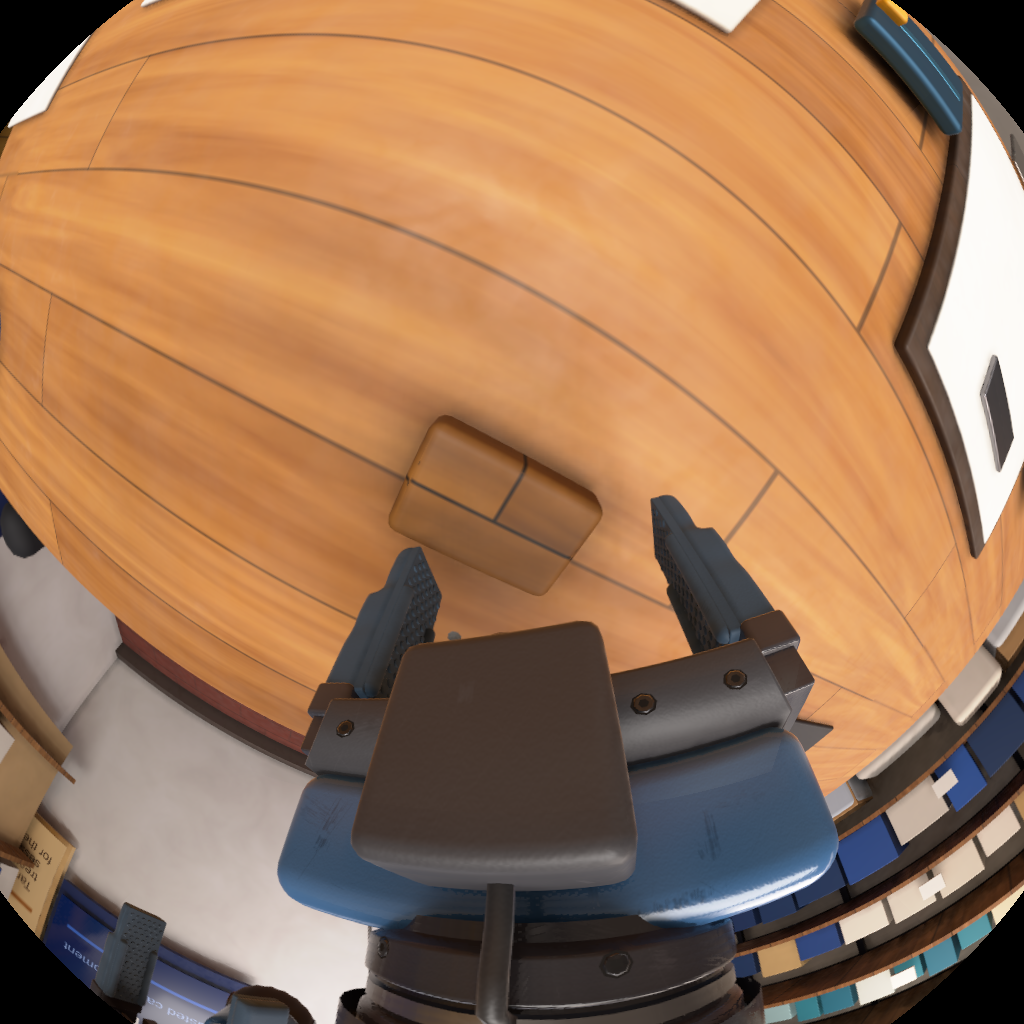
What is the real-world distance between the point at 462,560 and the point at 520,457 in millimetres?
57

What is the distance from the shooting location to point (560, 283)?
0.494 ft

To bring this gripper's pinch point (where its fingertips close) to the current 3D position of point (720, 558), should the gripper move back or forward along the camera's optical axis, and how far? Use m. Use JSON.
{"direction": "back", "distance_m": 0.056}

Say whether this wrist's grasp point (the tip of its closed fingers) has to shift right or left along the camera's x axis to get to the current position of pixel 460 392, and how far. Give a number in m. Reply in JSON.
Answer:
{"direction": "left", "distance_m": 0.035}

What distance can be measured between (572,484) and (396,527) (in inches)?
3.38

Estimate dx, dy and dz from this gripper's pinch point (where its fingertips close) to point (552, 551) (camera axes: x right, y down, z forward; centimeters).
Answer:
(0.8, 0.3, 2.5)

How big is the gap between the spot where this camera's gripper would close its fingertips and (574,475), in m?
0.053

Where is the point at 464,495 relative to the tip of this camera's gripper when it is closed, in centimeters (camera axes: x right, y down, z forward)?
(-3.2, -2.3, 1.2)

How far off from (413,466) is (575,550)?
0.085 meters

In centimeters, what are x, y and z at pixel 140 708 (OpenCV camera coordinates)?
(-219.0, 115.8, 127.9)

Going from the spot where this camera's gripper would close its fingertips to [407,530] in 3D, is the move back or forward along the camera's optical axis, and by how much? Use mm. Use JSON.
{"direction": "forward", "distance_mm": 19}

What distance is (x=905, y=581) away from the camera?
0.773 feet

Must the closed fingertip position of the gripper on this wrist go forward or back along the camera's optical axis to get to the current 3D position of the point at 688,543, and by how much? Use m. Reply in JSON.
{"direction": "back", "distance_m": 0.045}

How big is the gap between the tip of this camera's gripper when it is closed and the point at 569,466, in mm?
53

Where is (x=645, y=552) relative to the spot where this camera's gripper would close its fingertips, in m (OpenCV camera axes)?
(0.066, 0.007, 0.055)

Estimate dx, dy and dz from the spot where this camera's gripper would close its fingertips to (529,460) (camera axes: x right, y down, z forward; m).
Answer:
(-0.003, -0.040, 0.019)

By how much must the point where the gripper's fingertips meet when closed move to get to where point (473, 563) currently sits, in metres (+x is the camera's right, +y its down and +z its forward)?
(-0.030, 0.009, 0.028)

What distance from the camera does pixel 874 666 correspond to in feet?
0.965

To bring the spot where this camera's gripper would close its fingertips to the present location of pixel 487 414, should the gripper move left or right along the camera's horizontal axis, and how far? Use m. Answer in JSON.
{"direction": "left", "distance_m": 0.023}

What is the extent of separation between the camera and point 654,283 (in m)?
0.149
